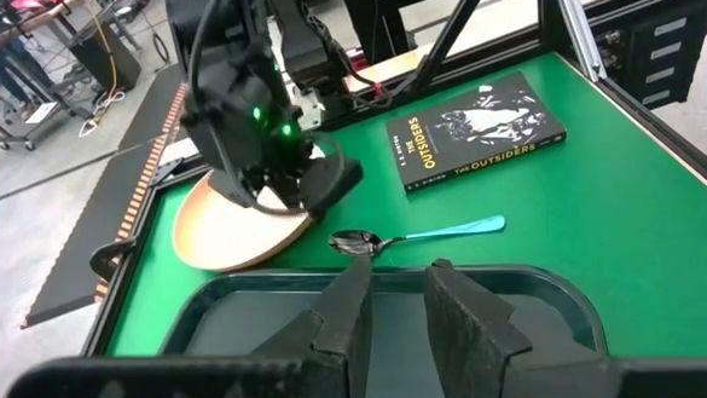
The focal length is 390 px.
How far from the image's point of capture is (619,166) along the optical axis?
1.525 ft

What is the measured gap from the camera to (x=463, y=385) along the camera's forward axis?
0.235ft

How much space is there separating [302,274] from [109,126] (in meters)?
4.31

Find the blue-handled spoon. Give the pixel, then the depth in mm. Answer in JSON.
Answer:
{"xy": [442, 232], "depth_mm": 478}

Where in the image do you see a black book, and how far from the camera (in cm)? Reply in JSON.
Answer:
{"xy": [480, 130], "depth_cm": 56.8}

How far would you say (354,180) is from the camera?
407 millimetres

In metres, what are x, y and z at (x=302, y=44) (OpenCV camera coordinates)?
(-0.074, -0.225, 0.575)

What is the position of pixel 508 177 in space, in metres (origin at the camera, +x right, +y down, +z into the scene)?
(0.204, -0.028, 0.510)

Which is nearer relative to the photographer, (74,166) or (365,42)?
(365,42)

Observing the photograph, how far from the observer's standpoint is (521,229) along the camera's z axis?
0.45 meters

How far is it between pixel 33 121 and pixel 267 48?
5.70m

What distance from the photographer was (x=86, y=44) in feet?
14.18

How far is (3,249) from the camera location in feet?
9.72

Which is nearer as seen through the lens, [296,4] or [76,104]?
[296,4]

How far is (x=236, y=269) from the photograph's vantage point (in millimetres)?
531

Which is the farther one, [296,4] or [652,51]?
[652,51]

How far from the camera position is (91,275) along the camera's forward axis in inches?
91.52

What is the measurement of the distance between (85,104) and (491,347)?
225.33 inches

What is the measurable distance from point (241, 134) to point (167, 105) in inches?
154.16
